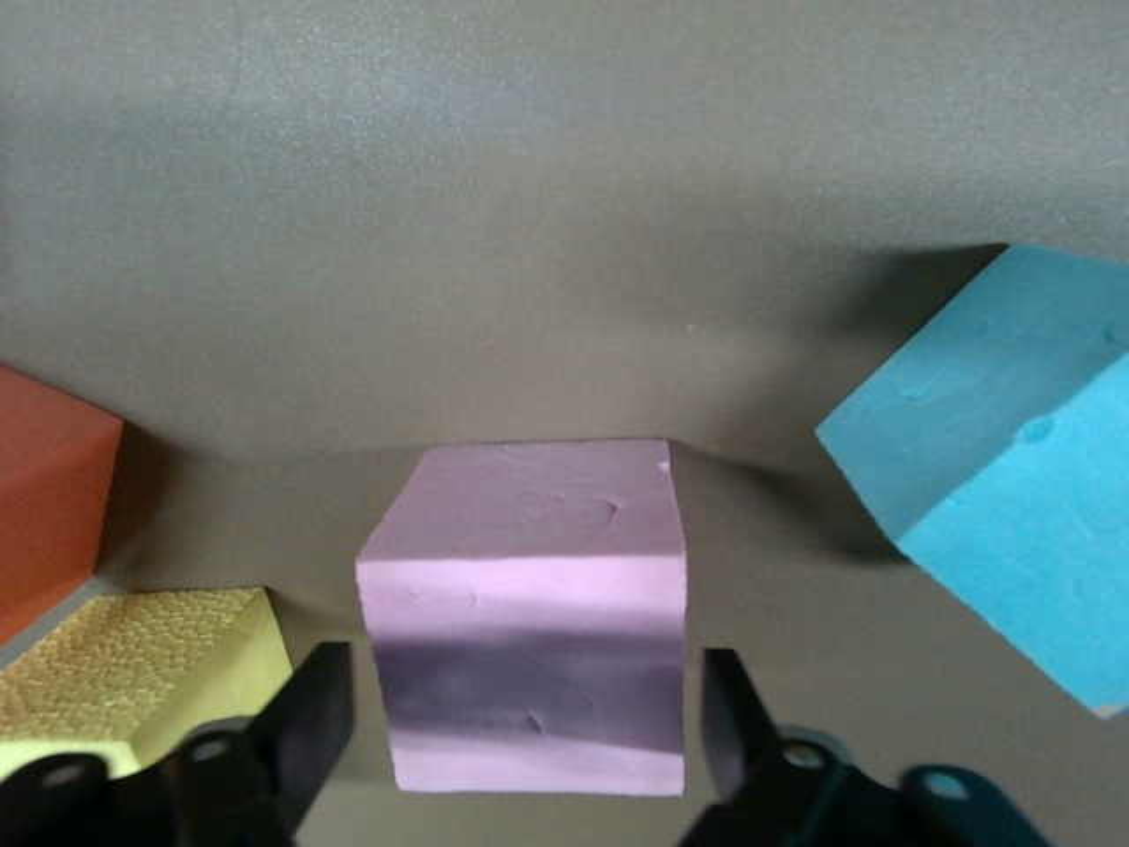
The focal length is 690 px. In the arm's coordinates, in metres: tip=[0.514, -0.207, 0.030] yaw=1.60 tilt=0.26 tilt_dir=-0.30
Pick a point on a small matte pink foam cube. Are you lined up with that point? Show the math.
Small matte pink foam cube: pixel (523, 565)
Spot straight below the gripper: (527, 689)
Offset right in the picture ≈ 0.004 m
Offset up in the picture ≈ 0.046 m
Picture right, in the arm's axes = (cos(yaw), sin(yaw)) = (cos(1.60), sin(1.60)) = (-0.029, 1.000)
Picture up, in the arm's axes = (-sin(yaw), cos(yaw)) = (-1.000, -0.029)
Move = offset right * picture right + offset up * picture up = 0.004 * (-0.029, 1.000) + 0.046 * (-1.000, -0.029) = (-0.046, 0.003) m
Goal = tip + move = (0.514, -0.207) + (-0.046, 0.003) = (0.468, -0.204) m
Distance to move = sqrt((-0.046)^2 + 0.003^2) = 0.046 m
Lined up (within 0.02 m)? 0.046 >= 0.02, so no
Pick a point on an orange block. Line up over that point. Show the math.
Orange block: pixel (60, 440)
Spot straight below the gripper: (527, 689)
Offset right in the picture ≈ -0.121 m
Offset up in the picture ≈ 0.056 m
Picture right, in the arm's axes = (cos(yaw), sin(yaw)) = (cos(1.60), sin(1.60)) = (-0.029, 1.000)
Picture up, in the arm's axes = (-sin(yaw), cos(yaw)) = (-1.000, -0.029)
Move = offset right * picture right + offset up * picture up = -0.121 * (-0.029, 1.000) + 0.056 * (-1.000, -0.029) = (-0.052, -0.123) m
Goal = tip + move = (0.514, -0.207) + (-0.052, -0.123) = (0.462, -0.330) m
Distance to move = sqrt((-0.052)^2 + (-0.123)^2) = 0.134 m
Lined up already (within 0.02 m)? 0.134 >= 0.02, so no
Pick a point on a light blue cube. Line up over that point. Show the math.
Light blue cube: pixel (981, 445)
Spot straight below the gripper: (527, 689)
Offset right in the picture ≈ 0.086 m
Offset up in the picture ≈ 0.069 m
Picture right, in the arm's axes = (cos(yaw), sin(yaw)) = (cos(1.60), sin(1.60)) = (-0.029, 1.000)
Picture up, in the arm's axes = (-sin(yaw), cos(yaw)) = (-1.000, -0.029)
Move = offset right * picture right + offset up * picture up = 0.086 * (-0.029, 1.000) + 0.069 * (-1.000, -0.029) = (-0.071, 0.084) m
Goal = tip + move = (0.514, -0.207) + (-0.071, 0.084) = (0.443, -0.123) m
Distance to move = sqrt((-0.071)^2 + 0.084^2) = 0.110 m
Lined up already (within 0.02 m)? 0.110 >= 0.02, so no
